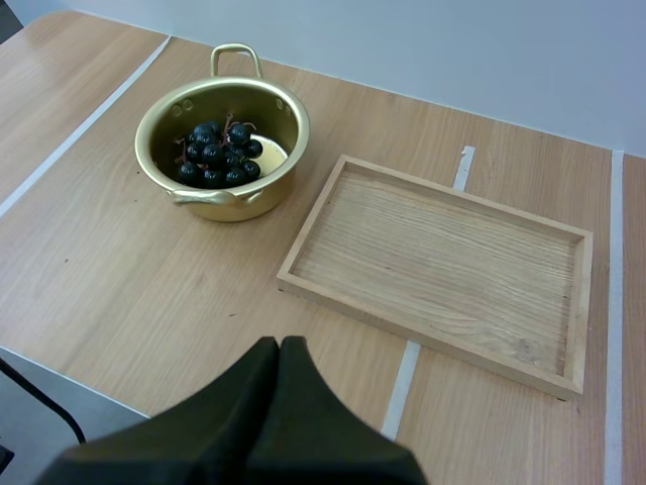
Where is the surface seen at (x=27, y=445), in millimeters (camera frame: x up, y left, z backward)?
(-464, 696, -907)

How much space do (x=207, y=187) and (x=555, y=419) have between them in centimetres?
36.3

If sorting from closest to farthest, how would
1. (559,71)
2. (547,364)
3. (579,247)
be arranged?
(547,364)
(579,247)
(559,71)

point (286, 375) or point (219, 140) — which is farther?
point (219, 140)

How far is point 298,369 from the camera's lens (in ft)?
0.311

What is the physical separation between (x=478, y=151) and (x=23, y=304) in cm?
50.1

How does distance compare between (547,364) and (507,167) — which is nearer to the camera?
(547,364)

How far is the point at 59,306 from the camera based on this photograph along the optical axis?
1.183 feet

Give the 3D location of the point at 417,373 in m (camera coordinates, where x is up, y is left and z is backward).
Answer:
(-0.107, -0.078, -0.330)

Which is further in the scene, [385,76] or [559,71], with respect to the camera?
[385,76]

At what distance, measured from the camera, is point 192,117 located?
427 millimetres

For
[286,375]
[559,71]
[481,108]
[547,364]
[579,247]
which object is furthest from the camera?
[481,108]

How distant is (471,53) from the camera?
43.4 centimetres

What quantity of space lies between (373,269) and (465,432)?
15.6 centimetres

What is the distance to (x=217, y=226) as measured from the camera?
406 mm

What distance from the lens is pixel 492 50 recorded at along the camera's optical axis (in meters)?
0.422

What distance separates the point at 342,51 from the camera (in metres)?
0.492

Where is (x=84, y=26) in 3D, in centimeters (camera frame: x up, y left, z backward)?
(33.2, 36.4, -58.5)

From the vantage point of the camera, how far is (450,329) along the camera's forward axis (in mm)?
341

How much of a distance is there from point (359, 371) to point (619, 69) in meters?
0.396

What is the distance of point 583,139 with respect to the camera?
1.527 ft

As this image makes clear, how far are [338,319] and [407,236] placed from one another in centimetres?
10.8

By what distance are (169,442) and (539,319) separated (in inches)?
14.25
